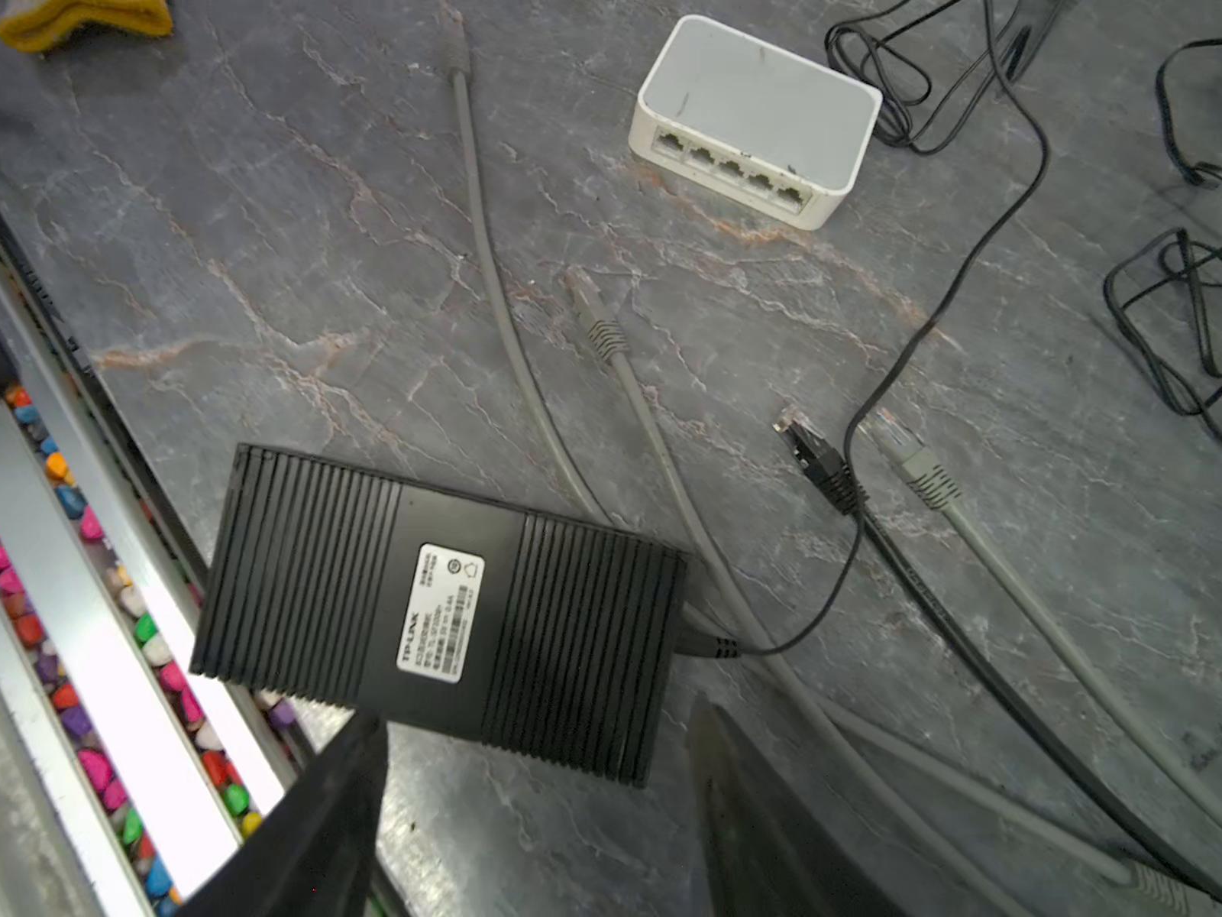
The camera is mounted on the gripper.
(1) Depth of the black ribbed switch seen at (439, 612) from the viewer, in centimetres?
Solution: 16.3 centimetres.
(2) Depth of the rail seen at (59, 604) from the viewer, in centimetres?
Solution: 18.5 centimetres.
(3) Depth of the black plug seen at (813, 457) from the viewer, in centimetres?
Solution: 20.3 centimetres.
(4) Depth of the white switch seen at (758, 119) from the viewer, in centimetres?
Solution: 23.7 centimetres.
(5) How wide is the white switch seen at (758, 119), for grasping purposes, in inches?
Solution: 4.1 inches.
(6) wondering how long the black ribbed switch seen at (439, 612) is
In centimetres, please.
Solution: 14.6 centimetres.
